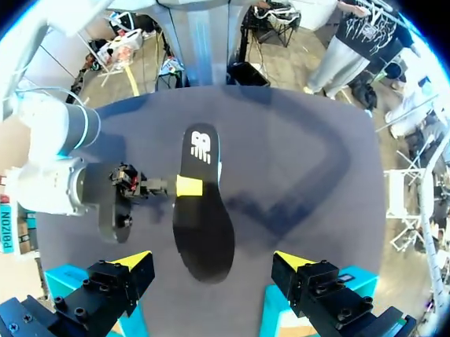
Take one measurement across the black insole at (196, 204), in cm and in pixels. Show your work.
Physical size ~ 6.9 cm
Opposite edges: (174, 208), (221, 201)
Size in pixels = sqrt((221 - 174)**2 + (208 - 201)**2) = 48 px
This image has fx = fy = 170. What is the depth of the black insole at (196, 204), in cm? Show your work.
Depth = focal length * physical size / size in pixels = 170 * 6.9 / 48 = 24.4 cm
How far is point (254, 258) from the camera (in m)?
0.430
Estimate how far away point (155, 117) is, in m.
0.477
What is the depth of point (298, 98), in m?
0.466
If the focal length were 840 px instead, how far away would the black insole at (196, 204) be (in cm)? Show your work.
Depth = focal length * physical size / size in pixels = 840 * 6.9 / 48 = 120.8 cm
